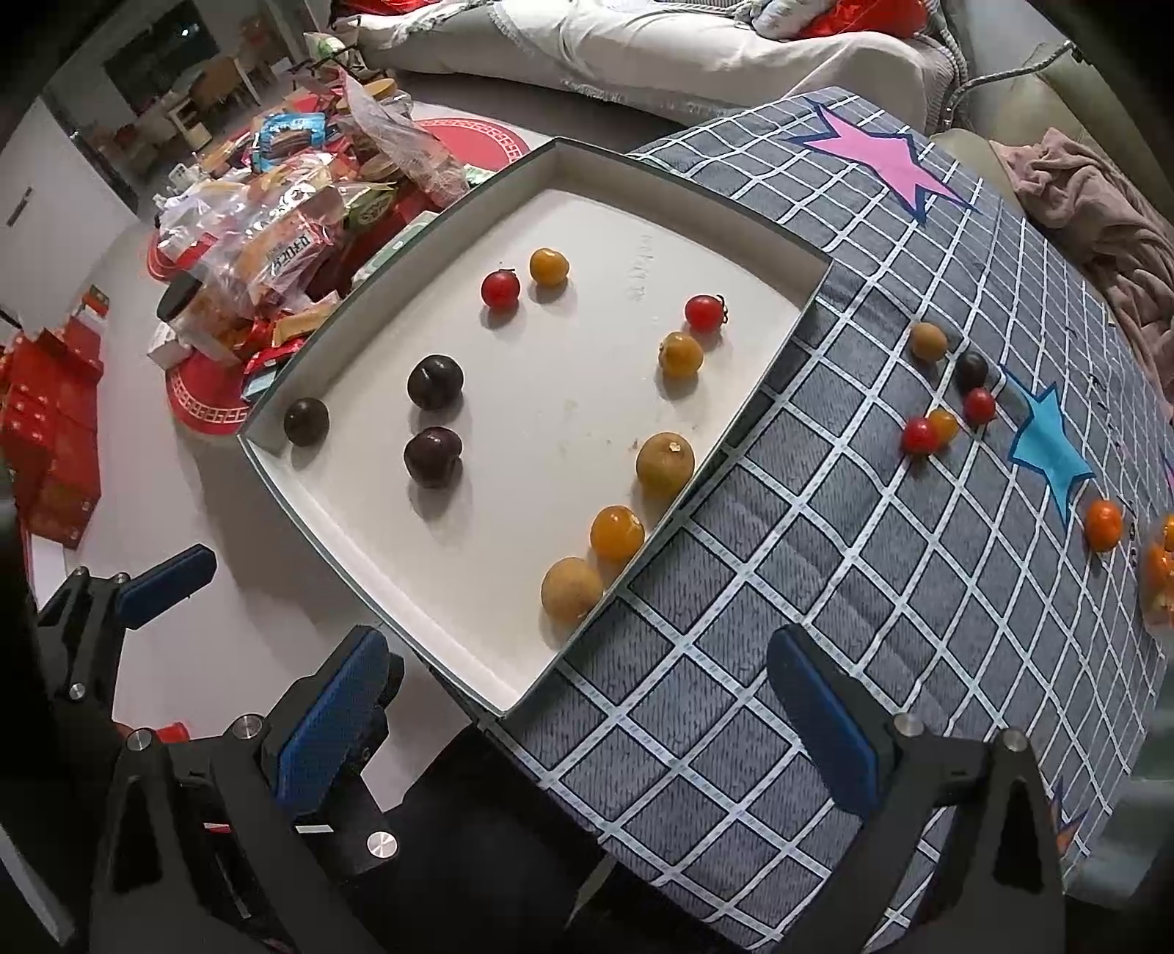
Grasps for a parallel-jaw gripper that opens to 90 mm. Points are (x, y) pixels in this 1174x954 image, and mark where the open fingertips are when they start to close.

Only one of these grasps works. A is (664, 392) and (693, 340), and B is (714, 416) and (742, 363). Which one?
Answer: A

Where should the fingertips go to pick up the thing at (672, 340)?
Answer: [[637, 354], [720, 375]]

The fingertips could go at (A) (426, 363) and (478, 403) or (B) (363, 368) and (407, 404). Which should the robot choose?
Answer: A

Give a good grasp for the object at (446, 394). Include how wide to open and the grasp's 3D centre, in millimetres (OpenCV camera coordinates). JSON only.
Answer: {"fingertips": [[402, 420], [481, 364]], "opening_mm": 50, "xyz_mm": [-70, -57, 222]}

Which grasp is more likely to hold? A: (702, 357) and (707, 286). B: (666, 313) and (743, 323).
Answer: B

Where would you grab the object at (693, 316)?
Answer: [[660, 319], [749, 320]]

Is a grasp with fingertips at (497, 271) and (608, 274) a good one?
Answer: Yes

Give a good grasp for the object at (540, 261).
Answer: [[503, 269], [601, 283]]

